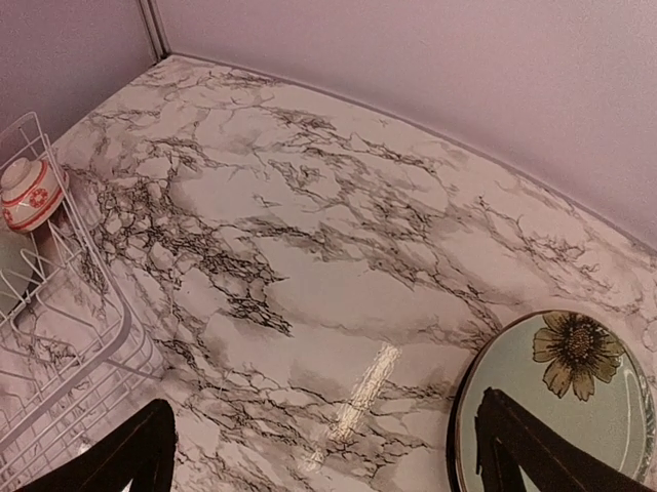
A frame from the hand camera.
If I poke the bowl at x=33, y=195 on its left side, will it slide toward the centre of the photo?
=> yes
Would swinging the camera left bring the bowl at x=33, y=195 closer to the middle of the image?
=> yes
